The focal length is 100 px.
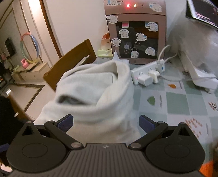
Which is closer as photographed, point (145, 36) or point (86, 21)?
point (145, 36)

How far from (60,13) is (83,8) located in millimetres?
212

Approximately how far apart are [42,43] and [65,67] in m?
2.100

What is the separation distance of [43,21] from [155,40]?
8.058 ft

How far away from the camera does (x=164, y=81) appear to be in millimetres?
399

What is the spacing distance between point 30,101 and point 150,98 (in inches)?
91.36

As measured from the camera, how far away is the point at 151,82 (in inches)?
14.75

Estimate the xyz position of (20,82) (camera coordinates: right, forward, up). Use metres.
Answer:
(-3.012, 2.529, 0.330)

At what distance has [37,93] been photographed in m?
1.887

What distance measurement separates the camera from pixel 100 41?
2.193 feet

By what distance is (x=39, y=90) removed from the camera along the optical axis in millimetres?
1940

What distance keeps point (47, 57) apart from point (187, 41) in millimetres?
2575

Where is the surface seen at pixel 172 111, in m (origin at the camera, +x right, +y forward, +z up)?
(0.225, 0.295, -0.068)

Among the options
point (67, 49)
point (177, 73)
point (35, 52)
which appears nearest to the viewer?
point (177, 73)

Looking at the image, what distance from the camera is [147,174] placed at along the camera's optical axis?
0.032 m

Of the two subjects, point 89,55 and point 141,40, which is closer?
point 141,40

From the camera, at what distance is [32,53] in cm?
206.0

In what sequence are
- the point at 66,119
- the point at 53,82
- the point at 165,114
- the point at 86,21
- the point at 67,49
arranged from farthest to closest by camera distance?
the point at 67,49 → the point at 86,21 → the point at 53,82 → the point at 165,114 → the point at 66,119

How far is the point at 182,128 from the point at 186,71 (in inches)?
20.77

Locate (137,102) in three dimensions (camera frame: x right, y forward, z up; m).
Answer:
(0.108, 0.353, -0.036)

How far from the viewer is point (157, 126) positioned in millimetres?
78

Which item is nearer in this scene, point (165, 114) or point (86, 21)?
point (165, 114)

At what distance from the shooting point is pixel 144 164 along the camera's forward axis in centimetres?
3.9
